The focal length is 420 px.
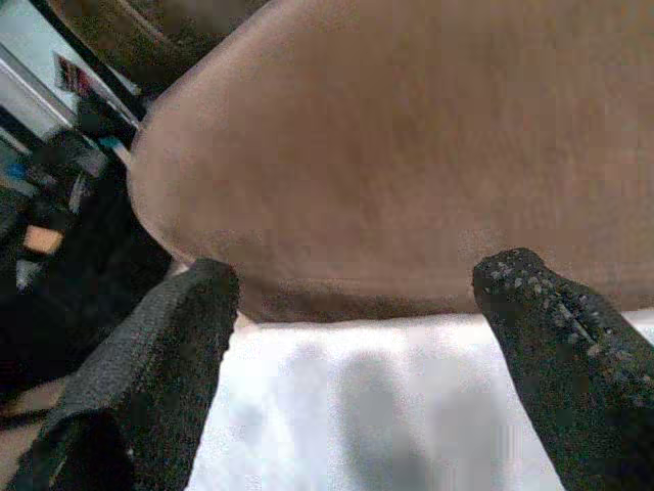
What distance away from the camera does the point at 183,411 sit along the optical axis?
0.071 metres

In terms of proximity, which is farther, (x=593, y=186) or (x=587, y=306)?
(x=593, y=186)

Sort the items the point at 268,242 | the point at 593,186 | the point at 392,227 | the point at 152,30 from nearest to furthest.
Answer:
the point at 593,186 < the point at 392,227 < the point at 268,242 < the point at 152,30

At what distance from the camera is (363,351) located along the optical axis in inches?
6.54

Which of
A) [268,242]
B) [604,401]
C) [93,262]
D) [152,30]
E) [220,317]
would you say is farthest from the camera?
[93,262]

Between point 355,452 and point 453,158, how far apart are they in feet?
0.364

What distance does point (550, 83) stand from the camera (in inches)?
5.61

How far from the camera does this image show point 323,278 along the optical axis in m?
0.189

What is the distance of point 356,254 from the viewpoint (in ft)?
0.578

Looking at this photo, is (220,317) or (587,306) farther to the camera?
(220,317)

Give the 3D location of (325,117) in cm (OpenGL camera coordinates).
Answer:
(0.2, 5.8, -19.3)

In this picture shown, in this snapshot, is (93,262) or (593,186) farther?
(93,262)

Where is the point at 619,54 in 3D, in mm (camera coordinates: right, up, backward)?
(97, 61, -135)

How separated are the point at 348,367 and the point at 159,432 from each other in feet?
0.355

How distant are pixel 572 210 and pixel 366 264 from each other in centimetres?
7.7

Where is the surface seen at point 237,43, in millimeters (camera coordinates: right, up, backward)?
(-61, 145, -304)

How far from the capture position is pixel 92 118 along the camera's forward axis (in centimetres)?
103.6

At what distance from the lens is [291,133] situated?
0.204m

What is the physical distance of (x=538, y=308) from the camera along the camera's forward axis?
77 mm

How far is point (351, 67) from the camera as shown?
0.197m

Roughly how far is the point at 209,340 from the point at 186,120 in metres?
0.242

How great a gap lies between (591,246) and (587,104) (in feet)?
0.151
